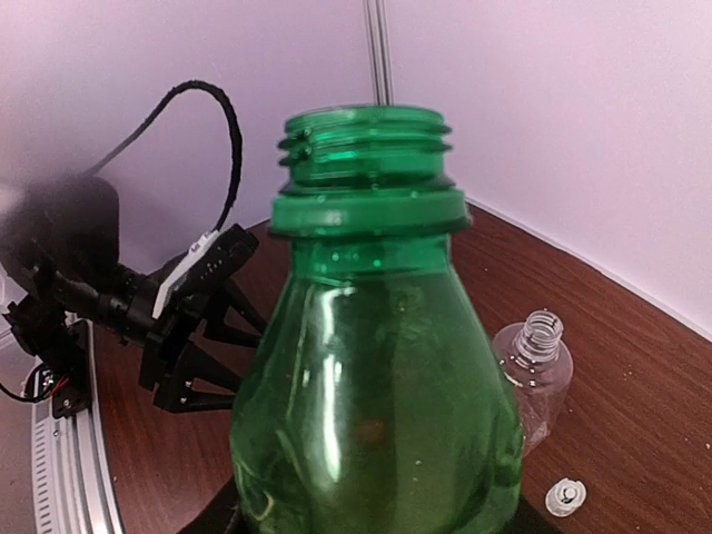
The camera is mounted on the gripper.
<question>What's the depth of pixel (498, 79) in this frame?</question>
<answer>54.4 centimeters</answer>
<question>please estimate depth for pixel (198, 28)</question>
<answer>51.7 centimeters</answer>
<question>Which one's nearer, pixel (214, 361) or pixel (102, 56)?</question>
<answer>pixel (214, 361)</answer>
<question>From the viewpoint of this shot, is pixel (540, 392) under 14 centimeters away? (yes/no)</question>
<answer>no</answer>
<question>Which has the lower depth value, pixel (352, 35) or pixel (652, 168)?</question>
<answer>pixel (652, 168)</answer>
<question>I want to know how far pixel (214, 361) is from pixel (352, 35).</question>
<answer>71.0 centimeters</answer>
